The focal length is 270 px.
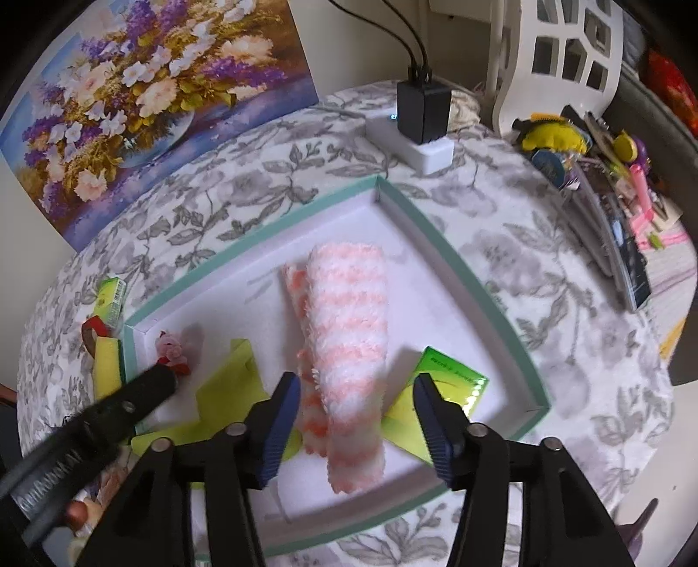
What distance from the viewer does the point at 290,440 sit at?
0.168 metres

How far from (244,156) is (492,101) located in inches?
15.68

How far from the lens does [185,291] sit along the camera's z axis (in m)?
0.217

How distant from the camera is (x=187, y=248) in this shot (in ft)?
0.861

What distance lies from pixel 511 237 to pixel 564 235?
72 millimetres

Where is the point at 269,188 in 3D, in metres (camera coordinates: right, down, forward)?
(-0.097, -0.138, 0.278)

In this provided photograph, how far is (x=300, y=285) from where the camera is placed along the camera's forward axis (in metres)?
0.189

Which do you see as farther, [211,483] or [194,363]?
[194,363]

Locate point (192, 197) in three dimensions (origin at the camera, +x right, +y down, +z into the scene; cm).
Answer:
(-22.2, -15.1, 30.0)

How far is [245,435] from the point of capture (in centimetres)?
7.2

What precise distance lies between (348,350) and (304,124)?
36.5 centimetres

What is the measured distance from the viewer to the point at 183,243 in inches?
10.51

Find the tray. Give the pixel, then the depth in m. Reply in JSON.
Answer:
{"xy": [471, 281], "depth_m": 0.175}

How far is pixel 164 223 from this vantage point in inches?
11.37

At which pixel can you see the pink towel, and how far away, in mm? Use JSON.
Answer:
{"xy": [349, 331], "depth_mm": 145}

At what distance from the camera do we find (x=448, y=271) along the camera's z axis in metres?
0.195

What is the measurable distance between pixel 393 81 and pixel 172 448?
0.595 m

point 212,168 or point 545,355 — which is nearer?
point 545,355

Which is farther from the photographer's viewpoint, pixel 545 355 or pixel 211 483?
pixel 545 355
